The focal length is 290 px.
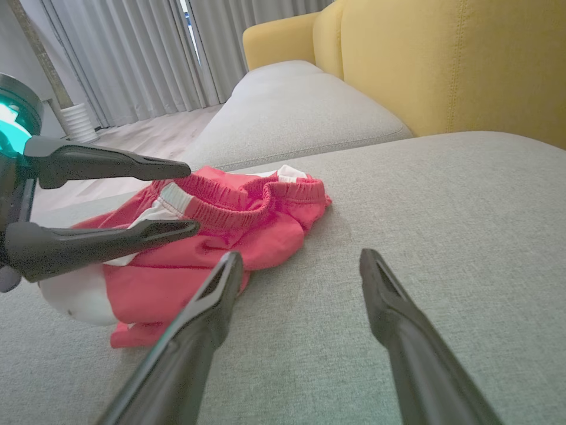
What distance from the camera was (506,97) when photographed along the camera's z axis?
53.5 cm

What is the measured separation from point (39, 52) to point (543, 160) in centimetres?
384.1

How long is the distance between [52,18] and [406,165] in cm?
439.8

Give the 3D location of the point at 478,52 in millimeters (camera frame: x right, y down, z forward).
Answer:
(344, -282, 507)

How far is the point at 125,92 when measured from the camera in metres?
3.610

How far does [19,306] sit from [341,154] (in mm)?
412

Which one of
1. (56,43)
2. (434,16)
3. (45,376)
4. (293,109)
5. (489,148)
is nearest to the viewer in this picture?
(45,376)

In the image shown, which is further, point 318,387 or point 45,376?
point 45,376

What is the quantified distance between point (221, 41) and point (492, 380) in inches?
152.85

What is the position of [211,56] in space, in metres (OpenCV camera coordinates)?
(-0.808, -1.755, 3.450)

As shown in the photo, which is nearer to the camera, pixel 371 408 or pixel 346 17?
pixel 371 408

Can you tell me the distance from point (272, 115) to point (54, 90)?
3237 millimetres

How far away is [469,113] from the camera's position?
1.829ft

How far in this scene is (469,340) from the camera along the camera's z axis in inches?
6.37

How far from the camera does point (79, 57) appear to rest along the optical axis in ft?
11.255

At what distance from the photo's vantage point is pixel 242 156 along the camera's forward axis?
2.155 feet

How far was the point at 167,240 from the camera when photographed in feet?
0.581

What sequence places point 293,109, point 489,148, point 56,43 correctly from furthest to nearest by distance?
1. point 56,43
2. point 293,109
3. point 489,148

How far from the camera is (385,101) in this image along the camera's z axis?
0.867 metres

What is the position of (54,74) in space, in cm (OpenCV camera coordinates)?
(-220.0, -132.6, 291.5)

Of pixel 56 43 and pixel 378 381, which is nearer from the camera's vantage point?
pixel 378 381

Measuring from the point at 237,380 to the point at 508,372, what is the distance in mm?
154

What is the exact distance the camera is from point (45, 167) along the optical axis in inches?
6.85
